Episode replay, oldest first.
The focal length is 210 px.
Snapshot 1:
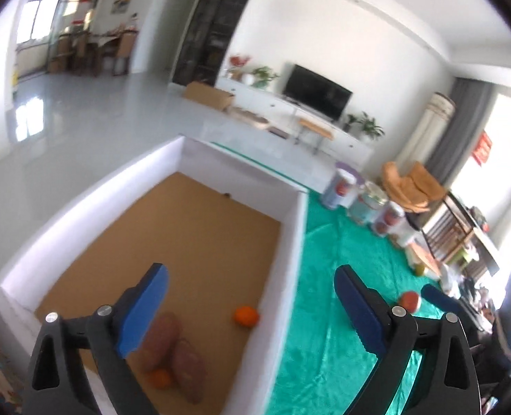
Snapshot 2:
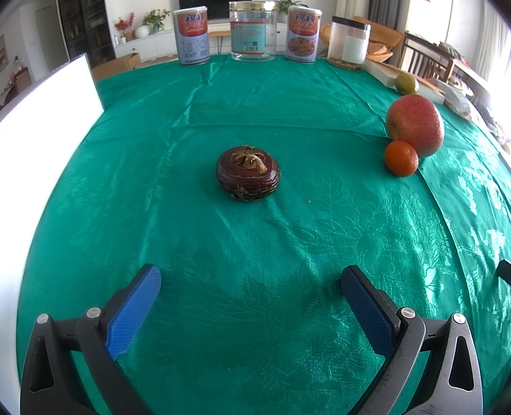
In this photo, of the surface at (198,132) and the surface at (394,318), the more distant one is the surface at (198,132).
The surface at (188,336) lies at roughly 9.2 centimeters from the camera.
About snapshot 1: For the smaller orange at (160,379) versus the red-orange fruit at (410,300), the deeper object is the red-orange fruit.
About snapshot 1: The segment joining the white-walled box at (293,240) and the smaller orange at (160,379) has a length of 28.4 centimeters.
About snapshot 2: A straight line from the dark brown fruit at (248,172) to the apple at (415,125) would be 16.0 centimeters long.
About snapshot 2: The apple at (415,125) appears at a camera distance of 14.4 centimeters.
